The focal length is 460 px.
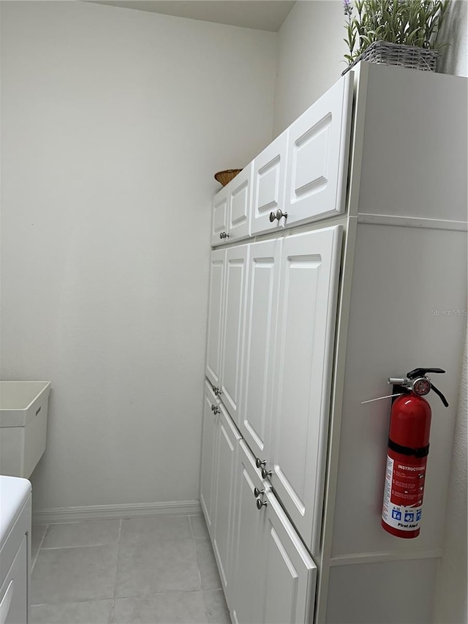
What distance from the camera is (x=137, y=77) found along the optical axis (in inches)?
97.5

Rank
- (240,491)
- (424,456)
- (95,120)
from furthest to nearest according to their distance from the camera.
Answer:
(95,120) → (240,491) → (424,456)

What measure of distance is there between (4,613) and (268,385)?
0.86m

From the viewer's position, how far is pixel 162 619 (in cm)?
194

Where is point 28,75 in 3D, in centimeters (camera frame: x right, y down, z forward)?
(-106, -122, 237)

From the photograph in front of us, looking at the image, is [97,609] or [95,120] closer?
[97,609]

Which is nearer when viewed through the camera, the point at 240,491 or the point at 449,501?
the point at 449,501

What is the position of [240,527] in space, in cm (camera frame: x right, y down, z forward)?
(2, 80, 171)

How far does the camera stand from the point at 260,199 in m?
1.59

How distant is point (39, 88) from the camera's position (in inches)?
94.0

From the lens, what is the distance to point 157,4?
2.38 metres

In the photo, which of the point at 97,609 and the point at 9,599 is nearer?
the point at 9,599

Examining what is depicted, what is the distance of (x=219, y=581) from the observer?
2.18m

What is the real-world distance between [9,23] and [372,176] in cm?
229

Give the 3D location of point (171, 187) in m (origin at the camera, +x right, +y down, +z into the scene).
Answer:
(-0.35, -0.69, 2.57)

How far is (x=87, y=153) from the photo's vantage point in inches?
97.0

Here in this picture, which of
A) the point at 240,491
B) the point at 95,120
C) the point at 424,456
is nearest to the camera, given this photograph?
the point at 424,456

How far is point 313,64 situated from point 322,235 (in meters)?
1.34

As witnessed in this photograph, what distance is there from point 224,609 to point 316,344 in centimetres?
154

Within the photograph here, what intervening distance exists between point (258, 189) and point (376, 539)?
1134 mm

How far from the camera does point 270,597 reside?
53.1 inches

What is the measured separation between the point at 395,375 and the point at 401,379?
0.9 inches

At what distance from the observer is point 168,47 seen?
2.49 meters
